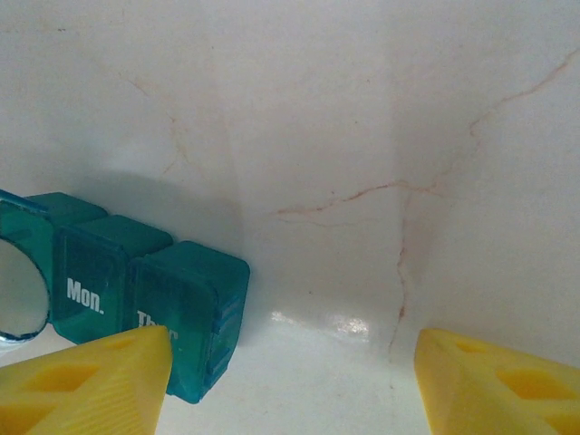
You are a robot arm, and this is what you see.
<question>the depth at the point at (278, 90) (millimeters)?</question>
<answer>97</answer>
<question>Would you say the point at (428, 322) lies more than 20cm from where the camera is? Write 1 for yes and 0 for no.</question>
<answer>0</answer>
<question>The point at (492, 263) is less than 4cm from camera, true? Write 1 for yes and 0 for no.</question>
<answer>0</answer>
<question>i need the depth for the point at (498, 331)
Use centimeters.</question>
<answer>8.8</answer>
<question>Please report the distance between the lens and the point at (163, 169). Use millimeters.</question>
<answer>115</answer>
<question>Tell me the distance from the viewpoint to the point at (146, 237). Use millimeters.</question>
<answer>109</answer>
